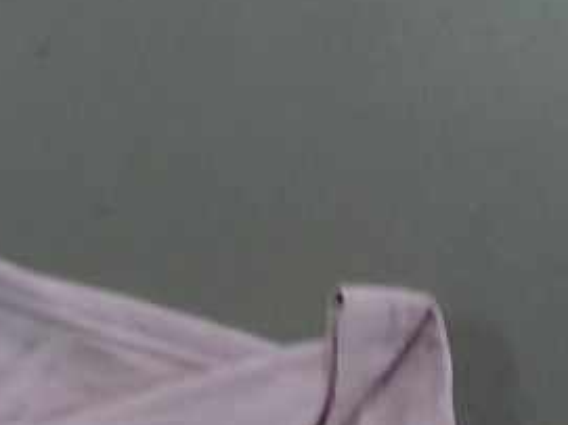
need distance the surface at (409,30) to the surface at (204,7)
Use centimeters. 5.7 cm
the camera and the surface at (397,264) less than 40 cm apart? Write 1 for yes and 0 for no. 1
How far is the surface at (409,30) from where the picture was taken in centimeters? 24.7 cm
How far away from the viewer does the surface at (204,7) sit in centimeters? 26.2 cm
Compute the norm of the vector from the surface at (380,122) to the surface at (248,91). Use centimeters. 3.6 cm
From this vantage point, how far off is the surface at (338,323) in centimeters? 23.5 cm
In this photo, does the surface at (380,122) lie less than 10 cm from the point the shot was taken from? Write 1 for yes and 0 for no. 0
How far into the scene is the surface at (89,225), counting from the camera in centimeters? 25.8 cm
